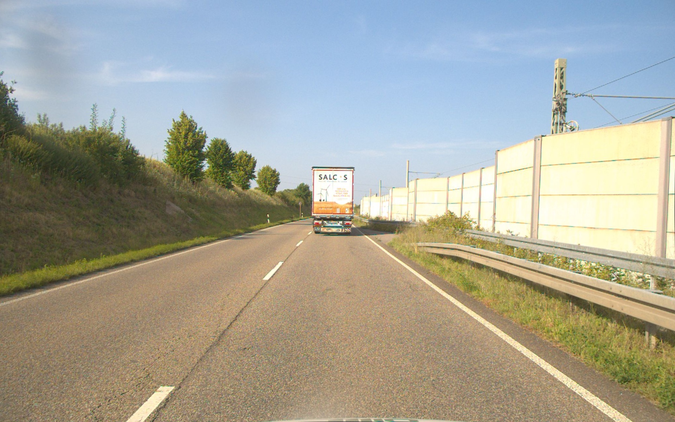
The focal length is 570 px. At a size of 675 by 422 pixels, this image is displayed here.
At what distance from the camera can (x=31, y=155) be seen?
21.9m

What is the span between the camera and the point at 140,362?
5685 millimetres

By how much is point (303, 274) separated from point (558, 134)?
1113cm

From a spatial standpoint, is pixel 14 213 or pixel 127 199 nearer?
pixel 14 213

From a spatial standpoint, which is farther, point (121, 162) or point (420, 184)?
point (420, 184)

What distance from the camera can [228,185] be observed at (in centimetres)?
6901

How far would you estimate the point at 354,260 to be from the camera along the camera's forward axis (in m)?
17.9

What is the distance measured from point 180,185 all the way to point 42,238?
30.8 metres

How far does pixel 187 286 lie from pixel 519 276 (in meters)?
6.55

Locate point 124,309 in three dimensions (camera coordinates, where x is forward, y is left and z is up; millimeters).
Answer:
(8511, 3278, -1464)

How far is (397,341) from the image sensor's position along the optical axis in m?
6.77

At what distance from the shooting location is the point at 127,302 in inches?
360

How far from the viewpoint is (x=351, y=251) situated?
69.6 feet

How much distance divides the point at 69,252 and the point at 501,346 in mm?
15034

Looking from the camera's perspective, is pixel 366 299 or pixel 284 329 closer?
pixel 284 329

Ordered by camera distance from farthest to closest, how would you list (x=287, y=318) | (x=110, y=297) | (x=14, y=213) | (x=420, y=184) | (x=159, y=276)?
(x=420, y=184), (x=14, y=213), (x=159, y=276), (x=110, y=297), (x=287, y=318)

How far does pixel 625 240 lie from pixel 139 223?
65.9 feet

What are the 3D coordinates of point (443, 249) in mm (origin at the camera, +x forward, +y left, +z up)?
(16366, -2891, -1163)

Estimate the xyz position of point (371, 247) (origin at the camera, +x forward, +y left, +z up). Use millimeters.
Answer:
(23785, -1211, -1594)

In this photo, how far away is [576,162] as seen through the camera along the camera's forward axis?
721 inches

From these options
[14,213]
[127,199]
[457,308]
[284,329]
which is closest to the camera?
[284,329]

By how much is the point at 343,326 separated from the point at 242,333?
4.54ft

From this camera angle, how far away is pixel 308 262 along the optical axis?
1686 centimetres
